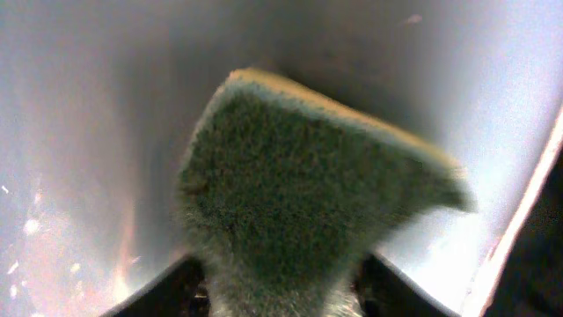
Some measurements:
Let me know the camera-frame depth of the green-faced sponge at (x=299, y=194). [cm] About 7.5 centimetres.
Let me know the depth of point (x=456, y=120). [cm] About 8.2 centimetres.
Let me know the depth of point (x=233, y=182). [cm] About 7.6 centimetres.
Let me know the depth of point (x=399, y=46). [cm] About 7.4 centimetres.
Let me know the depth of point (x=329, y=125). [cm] About 7.3 centimetres.
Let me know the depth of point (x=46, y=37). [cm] About 6.8 centimetres.
